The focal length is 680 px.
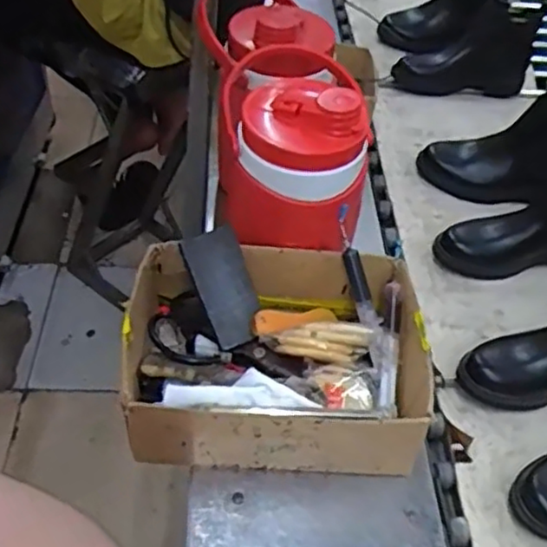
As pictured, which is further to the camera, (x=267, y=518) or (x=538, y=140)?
(x=538, y=140)

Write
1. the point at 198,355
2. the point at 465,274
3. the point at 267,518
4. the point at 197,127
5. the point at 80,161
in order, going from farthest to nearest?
the point at 80,161 → the point at 197,127 → the point at 465,274 → the point at 198,355 → the point at 267,518

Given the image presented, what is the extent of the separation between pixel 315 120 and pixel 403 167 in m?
0.40

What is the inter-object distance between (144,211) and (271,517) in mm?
1261

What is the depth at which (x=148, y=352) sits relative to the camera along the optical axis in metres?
0.68

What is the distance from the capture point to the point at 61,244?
5.996 feet

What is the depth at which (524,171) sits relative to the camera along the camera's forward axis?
0.96 metres

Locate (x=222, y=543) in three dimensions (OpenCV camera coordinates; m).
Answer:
(-0.045, 0.236, 0.598)

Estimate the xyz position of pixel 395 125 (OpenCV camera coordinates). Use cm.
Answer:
(19.3, -23.5, 106.8)

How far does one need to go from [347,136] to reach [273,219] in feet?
0.40

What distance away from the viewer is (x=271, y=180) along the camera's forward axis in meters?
0.67

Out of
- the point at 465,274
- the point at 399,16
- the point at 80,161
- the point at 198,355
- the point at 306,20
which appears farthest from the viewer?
the point at 80,161

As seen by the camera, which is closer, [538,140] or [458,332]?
[458,332]

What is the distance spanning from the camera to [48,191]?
1.85 m

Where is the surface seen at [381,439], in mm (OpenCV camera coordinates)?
(94, 144, 594)

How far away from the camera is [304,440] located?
23.26 inches

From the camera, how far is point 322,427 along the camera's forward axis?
573 millimetres

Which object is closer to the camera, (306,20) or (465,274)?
(306,20)

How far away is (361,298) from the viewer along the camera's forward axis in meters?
0.69

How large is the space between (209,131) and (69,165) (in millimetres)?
675

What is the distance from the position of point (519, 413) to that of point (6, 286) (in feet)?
4.47

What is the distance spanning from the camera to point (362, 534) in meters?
0.61

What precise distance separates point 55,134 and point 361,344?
1.60 meters
